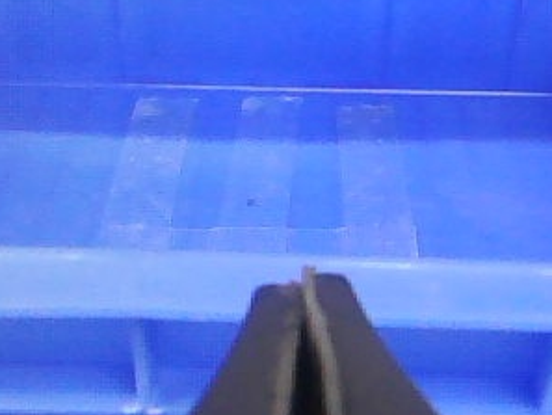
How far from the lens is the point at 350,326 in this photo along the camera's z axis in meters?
0.100

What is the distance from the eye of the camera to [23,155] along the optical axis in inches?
17.15

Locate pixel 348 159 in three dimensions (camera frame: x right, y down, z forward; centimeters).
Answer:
(3.4, -2.3, 43.4)

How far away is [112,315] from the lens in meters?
0.143

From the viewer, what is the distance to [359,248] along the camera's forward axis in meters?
0.387

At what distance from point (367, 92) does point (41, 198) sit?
0.174 metres

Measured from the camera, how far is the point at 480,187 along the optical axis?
1.372ft

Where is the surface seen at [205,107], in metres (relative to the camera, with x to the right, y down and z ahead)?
(-0.036, -0.051, 0.465)

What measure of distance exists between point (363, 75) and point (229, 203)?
111 mm

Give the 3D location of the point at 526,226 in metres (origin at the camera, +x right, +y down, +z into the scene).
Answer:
(0.108, 0.008, 0.397)

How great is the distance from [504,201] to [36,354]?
0.946ft

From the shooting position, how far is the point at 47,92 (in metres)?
0.475

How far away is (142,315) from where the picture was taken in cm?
14.3

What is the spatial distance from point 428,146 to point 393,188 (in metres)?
0.038

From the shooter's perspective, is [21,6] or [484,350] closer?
[484,350]

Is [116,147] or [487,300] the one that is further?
[116,147]

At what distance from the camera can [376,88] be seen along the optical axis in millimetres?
475

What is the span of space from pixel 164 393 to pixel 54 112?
32.3 centimetres

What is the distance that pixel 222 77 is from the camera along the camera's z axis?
18.65 inches

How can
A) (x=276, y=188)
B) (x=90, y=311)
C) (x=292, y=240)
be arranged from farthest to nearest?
(x=276, y=188) > (x=292, y=240) > (x=90, y=311)

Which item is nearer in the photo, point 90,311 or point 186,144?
point 90,311

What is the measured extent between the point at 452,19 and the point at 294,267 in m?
0.326

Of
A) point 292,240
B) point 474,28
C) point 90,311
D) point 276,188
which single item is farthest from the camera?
point 474,28
